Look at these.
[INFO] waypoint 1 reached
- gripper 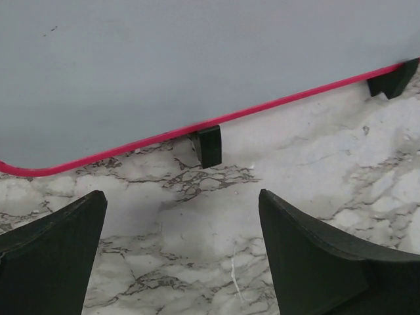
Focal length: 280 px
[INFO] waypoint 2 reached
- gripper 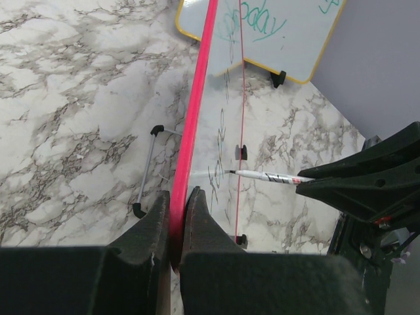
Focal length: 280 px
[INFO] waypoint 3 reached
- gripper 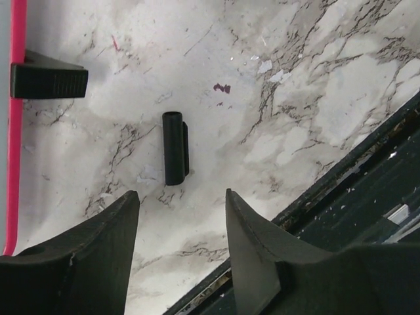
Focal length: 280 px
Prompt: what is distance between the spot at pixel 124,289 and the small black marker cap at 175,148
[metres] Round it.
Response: 0.08

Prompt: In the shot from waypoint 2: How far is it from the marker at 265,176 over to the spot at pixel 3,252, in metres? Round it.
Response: 0.30

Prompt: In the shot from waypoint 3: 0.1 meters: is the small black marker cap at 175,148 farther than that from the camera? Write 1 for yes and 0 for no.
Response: 1

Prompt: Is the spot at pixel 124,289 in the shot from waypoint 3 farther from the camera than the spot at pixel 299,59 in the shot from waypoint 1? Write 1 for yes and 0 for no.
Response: 0

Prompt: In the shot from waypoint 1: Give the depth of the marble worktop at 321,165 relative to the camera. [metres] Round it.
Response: 0.23

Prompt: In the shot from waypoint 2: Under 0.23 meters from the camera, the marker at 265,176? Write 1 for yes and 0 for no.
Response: 0

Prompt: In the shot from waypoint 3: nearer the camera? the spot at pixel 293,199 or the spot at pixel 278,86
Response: spot at pixel 278,86

